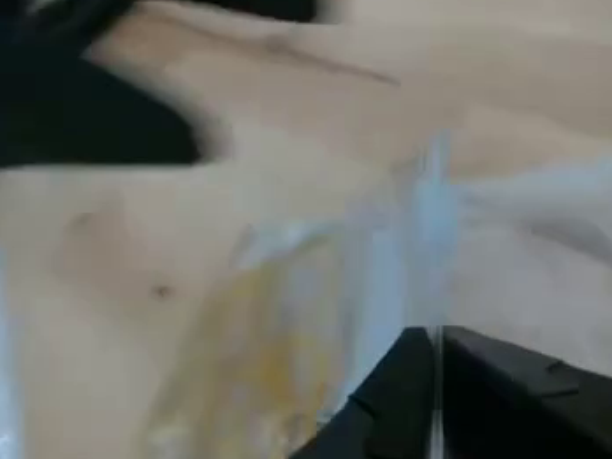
<question>Depth estimate for the spot at (477, 167), please. [mm] Roughly is fine. Number only.</question>
<answer>208</answer>
<question>camera to the spot at (30, 92) longer than camera to the spot at (167, 322)? Return a boolean.</question>
<answer>false</answer>
<question>Work out how far the spot at (477, 167) is from the spot at (30, 92). [mm] Roughly is fine. Number only.</question>
<answer>156</answer>
